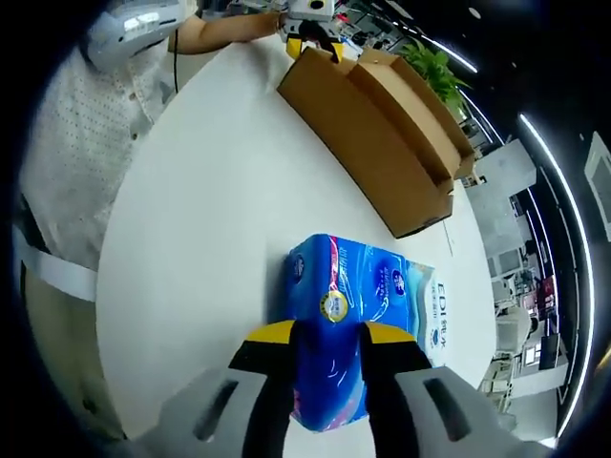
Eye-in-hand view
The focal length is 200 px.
1. Estimate the real-world distance between the spot at (428, 315) and the spot at (469, 248). Give it in centimeters.
~55.1 cm
2. Tell me the distance from the camera to the spot at (224, 101). Give it in centimeters.
~19.1 cm
3. Say which is more distant from the camera: the spot at (253, 191) or the spot at (461, 325).
the spot at (461, 325)
4. How much extra distance from the camera does the spot at (469, 248) have compared with the spot at (388, 330) (centimeters)?
~45.0 cm
5. I need to know: is the spot at (431, 313) over 10 cm from the camera?
yes
6. What is the distance between the camera and the spot at (428, 315) (centimeters)?
~16.5 cm
